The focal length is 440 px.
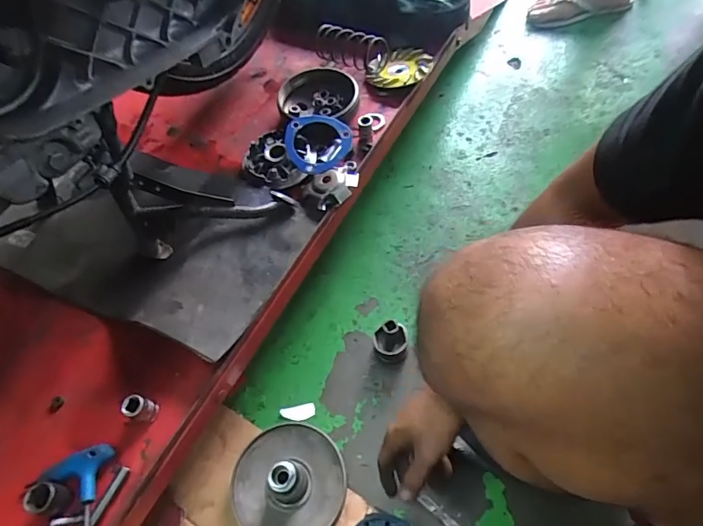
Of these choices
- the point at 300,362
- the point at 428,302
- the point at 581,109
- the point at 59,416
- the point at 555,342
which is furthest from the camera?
the point at 581,109

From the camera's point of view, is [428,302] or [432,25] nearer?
[428,302]

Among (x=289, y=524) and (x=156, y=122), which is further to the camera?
(x=156, y=122)

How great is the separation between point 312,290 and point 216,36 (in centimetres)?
39.4

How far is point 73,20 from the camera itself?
45.1 centimetres

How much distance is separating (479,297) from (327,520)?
0.447 metres

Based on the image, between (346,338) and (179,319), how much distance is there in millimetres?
268

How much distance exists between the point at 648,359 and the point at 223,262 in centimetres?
49.1

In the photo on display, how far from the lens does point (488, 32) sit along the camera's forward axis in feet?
3.402

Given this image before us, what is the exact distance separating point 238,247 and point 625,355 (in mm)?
490

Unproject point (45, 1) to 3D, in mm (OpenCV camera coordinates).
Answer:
(-296, -252, 426)

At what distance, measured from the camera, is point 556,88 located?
93.9cm

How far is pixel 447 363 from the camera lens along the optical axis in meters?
0.223

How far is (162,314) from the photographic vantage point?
0.525 m

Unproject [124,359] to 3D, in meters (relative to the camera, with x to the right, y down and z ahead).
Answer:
(-0.281, 0.119, 0.546)

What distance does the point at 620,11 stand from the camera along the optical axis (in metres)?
1.057

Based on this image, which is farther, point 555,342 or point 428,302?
point 428,302

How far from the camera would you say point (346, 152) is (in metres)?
0.679

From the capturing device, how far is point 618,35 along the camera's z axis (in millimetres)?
1024

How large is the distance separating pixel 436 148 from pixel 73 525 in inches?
31.25

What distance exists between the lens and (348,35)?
762mm

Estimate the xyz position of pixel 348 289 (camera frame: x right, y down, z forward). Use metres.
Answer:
(-0.004, 0.044, 0.732)

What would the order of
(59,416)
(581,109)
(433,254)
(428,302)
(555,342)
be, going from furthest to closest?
(581,109) → (433,254) → (59,416) → (428,302) → (555,342)
